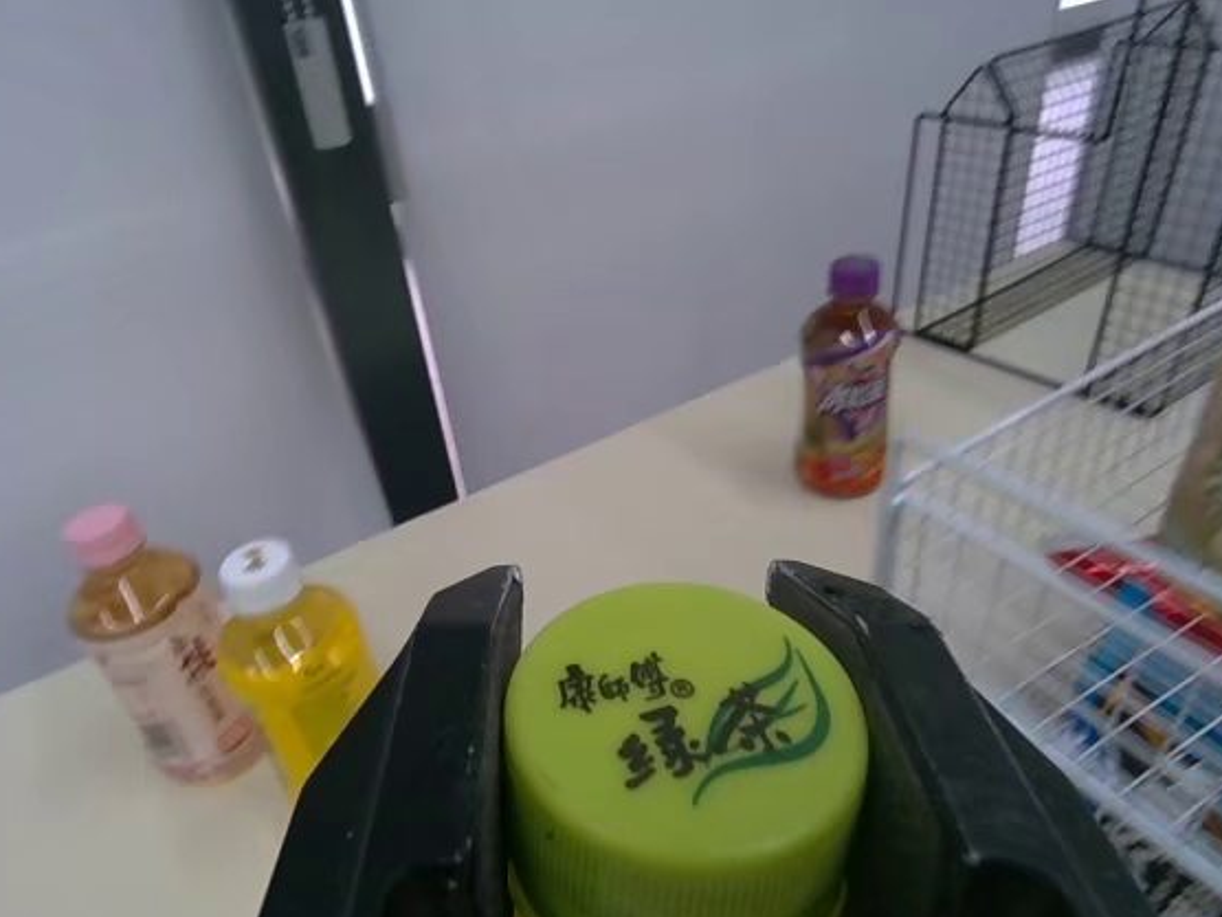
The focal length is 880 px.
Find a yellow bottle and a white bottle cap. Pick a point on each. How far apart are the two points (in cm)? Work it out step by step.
Yellow bottle: at (293, 649), depth: about 35.2 cm
White bottle cap: at (258, 577), depth: about 33.7 cm
Gap in the image plane: about 3.2 cm
Depth gap = 35.2 - 33.7 = 1.5 cm
Distance = sqrt(gap in the image plane^2 + depth gap^2) = sqrt(3.2^2 + 1.5^2) = 3.5 cm
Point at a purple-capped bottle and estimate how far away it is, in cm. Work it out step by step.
Position in the image: (849, 335)
Edges: (842, 496), (854, 257)
Span in the image = sqrt((854 - 842)^2 + (496 - 257)^2) = 239 px
True span: about 15.2 cm
Distance = focal length * true span / span in the image = 880 * 15.2 / 239 = 56.0 cm
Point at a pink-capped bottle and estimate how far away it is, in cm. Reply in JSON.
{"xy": [146, 616], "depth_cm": 38.4}
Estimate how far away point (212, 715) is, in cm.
42.4
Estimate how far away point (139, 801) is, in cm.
45.2
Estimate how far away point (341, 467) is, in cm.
76.7
